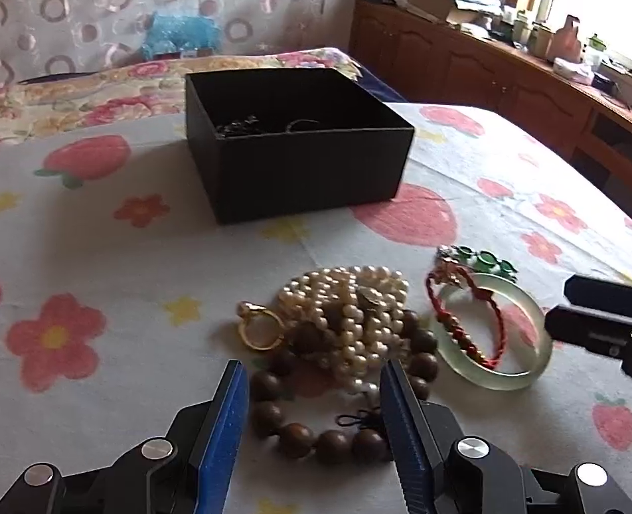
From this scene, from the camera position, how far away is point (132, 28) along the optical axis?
1.65m

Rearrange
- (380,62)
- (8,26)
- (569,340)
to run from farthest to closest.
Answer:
1. (380,62)
2. (8,26)
3. (569,340)

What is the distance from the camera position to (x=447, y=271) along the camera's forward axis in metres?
0.21

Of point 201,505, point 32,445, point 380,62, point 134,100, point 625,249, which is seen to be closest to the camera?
point 201,505

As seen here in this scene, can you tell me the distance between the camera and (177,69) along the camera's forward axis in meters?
1.21

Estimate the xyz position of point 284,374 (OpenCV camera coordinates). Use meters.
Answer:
(-0.013, 0.049, 0.167)

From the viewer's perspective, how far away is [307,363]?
6.92 inches

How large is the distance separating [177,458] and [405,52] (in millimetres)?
2082

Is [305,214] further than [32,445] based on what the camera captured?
Yes

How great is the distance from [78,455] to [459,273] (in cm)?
20.5

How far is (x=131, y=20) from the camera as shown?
162.4 centimetres

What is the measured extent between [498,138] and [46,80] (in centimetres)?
140.8

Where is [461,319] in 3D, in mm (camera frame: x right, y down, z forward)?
(79, 33, 210)

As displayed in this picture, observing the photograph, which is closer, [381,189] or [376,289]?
[376,289]

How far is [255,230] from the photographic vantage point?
0.791 feet

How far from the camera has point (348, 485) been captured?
0.14 m

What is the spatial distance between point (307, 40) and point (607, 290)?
2.26 meters

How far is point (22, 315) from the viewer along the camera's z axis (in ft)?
0.56

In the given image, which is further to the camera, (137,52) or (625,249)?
(137,52)

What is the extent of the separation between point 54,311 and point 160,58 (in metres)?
1.90

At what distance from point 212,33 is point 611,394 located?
6.939 feet

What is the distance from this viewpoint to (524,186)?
0.34 meters

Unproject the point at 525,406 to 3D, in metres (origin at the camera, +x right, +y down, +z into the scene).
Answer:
(0.103, 0.072, 0.172)
